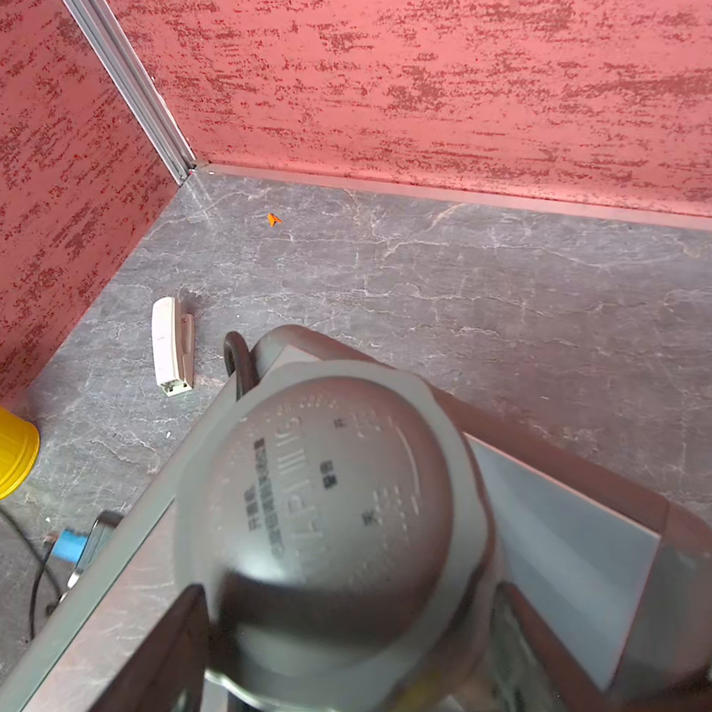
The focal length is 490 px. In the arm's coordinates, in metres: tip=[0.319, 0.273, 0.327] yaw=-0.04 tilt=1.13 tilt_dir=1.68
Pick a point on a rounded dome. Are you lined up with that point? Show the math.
Rounded dome: pixel (335, 538)
Going straight down, the gripper lands at: (346, 617)
Gap right in the picture ≈ 0.004 m
Gap up in the picture ≈ 0.009 m
Picture right, in the arm's axes = (cos(yaw), sin(yaw)) = (cos(-0.04), sin(-0.04)) = (0.999, -0.040)
Picture up, in the arm's axes = (-sin(yaw), cos(yaw)) = (0.040, 0.999)
Move = gap right × picture right + gap up × picture up = 0.004 × (0.999, -0.040) + 0.009 × (0.040, 0.999) = (0.004, 0.009) m
Goal = tip + move = (0.319, 0.273) + (0.004, 0.009) = (0.323, 0.282) m
Distance to move = √(0.004² + 0.009²) = 0.010 m
Lined up (within 0.02 m)? 0.010 < 0.02, so yes
